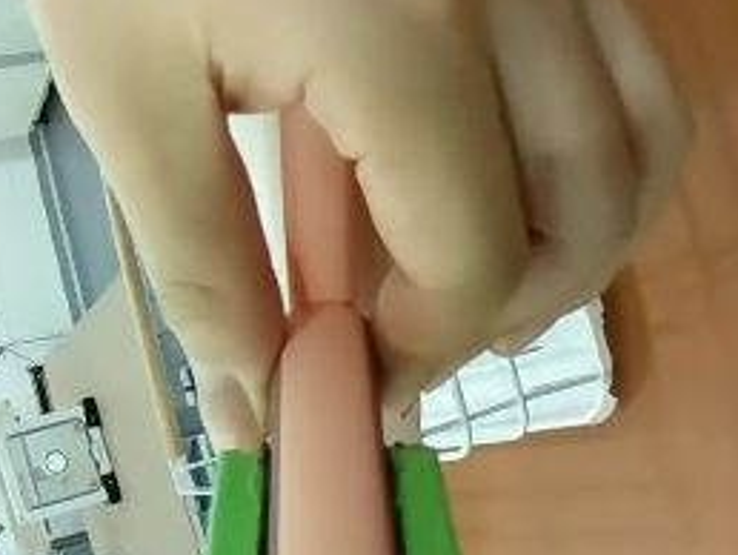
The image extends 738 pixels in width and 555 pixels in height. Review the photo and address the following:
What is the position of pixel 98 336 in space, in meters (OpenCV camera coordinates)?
(-0.592, 0.129, 2.223)

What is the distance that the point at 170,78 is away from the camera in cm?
19.0

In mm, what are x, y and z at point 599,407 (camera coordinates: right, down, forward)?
(124, 70, 546)

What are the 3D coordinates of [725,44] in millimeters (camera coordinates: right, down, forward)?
(162, -105, 445)

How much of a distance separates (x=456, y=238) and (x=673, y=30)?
330 millimetres

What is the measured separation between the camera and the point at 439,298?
0.639 feet

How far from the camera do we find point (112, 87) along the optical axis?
0.192 metres

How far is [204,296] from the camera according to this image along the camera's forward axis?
0.652 ft

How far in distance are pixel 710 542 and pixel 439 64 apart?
40.9 centimetres

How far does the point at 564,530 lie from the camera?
620 mm

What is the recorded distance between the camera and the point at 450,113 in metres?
0.181

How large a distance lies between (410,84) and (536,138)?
31 millimetres

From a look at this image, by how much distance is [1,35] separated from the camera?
4.647 meters

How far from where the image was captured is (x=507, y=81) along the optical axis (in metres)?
0.192

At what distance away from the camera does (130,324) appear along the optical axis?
1972 millimetres

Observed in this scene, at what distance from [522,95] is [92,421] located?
7.718 feet
